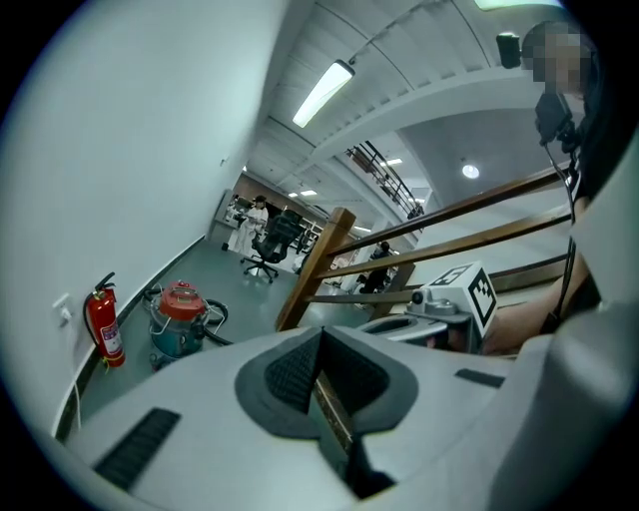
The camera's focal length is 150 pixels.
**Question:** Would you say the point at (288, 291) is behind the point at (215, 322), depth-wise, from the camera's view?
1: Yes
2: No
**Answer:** 1

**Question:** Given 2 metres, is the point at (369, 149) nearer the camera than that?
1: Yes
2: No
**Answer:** 2

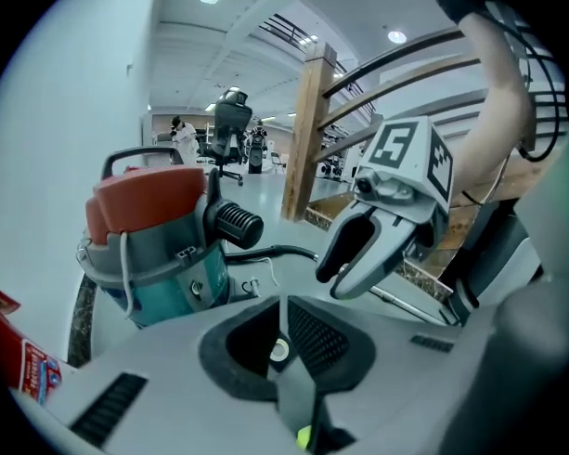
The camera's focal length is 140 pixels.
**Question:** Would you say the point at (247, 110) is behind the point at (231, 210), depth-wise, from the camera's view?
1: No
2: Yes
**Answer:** 2

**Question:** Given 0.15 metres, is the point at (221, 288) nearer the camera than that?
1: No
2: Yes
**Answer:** 1

